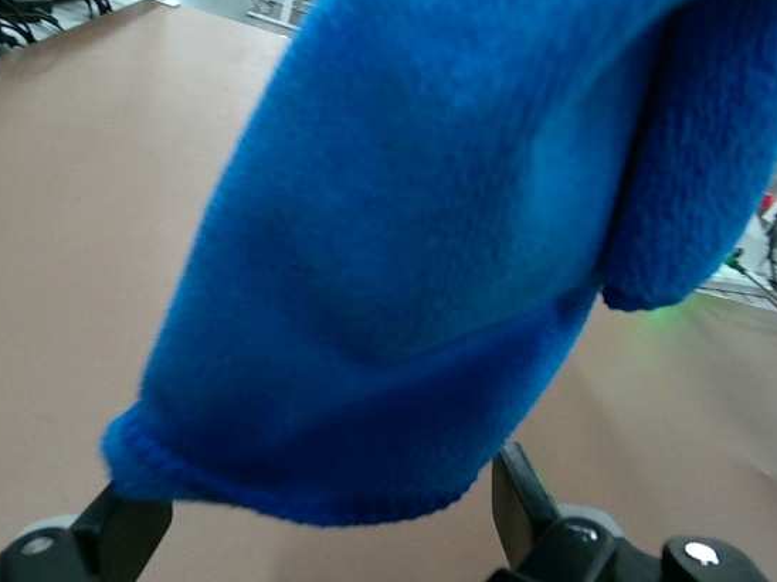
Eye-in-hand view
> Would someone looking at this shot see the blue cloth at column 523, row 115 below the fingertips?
no
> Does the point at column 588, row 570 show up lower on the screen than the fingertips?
yes
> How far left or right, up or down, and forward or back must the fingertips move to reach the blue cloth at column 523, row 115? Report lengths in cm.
3.1 cm right, 8.8 cm up, 8.3 cm back
